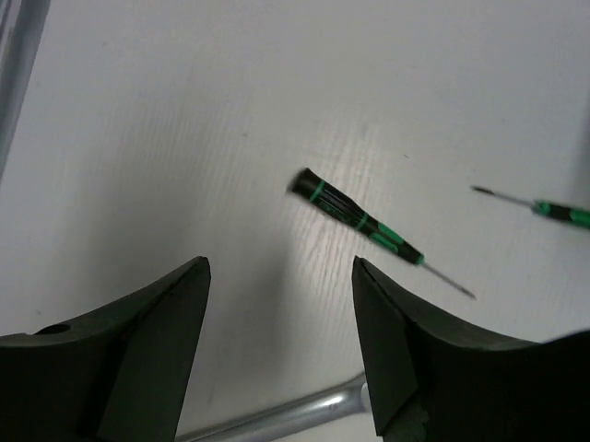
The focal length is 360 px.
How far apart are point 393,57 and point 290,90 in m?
0.07

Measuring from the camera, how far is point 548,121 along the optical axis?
0.25 meters

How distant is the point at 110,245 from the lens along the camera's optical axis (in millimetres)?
224

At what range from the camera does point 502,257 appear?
25.2 centimetres

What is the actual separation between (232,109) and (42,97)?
115 mm

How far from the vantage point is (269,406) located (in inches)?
9.28

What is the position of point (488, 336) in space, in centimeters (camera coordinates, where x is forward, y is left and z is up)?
(7.2, -3.9, -2.2)

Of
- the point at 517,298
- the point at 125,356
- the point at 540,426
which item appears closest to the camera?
the point at 540,426

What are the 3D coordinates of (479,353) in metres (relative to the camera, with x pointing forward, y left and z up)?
(0.049, -0.025, -0.017)

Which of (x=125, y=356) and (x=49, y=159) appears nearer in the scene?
(x=125, y=356)

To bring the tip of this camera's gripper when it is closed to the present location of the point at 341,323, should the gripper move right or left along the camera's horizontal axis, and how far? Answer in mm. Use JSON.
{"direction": "right", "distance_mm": 37}

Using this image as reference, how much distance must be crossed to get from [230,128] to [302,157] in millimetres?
50

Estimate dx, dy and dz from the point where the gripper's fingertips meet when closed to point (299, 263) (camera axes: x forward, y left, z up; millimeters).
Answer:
(87, -9, -8)

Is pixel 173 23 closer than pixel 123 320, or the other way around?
pixel 123 320

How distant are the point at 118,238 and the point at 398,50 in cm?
22.1

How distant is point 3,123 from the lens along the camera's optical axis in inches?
8.50

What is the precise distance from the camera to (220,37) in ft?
0.75

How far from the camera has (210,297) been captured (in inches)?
9.09

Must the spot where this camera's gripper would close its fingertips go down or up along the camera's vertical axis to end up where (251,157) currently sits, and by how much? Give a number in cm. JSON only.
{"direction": "up", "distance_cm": 6.1}

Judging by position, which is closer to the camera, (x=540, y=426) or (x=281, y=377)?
(x=540, y=426)

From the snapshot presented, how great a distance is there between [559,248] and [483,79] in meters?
0.13

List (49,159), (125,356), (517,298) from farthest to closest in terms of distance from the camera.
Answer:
(517,298)
(49,159)
(125,356)

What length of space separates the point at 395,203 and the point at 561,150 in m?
0.13

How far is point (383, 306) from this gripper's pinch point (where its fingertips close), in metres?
0.06

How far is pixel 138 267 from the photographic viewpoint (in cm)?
22.6

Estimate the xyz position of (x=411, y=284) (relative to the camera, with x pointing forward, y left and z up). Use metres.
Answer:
(0.245, -0.079, -0.040)

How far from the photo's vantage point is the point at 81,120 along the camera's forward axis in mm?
221
